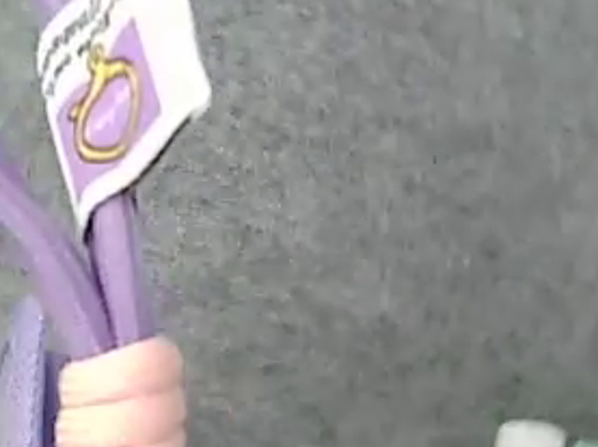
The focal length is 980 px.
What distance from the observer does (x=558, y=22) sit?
14.45 inches

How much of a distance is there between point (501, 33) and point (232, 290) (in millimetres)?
131

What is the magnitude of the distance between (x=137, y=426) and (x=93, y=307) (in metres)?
0.02

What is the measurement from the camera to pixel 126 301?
4.80 inches

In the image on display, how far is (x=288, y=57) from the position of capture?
367 mm

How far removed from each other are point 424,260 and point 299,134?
63 mm

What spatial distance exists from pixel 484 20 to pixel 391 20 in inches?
1.24

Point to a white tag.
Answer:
(117, 68)

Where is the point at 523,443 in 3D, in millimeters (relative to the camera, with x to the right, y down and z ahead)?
(66, 66, 301)

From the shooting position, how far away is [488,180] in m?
0.34

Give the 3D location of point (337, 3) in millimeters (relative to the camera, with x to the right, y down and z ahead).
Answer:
(13, -79, 375)

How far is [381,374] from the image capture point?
32.2 cm

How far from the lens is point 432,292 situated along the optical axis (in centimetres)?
33.2

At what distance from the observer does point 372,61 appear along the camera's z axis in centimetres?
36.4

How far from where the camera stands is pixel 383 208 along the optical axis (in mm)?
343
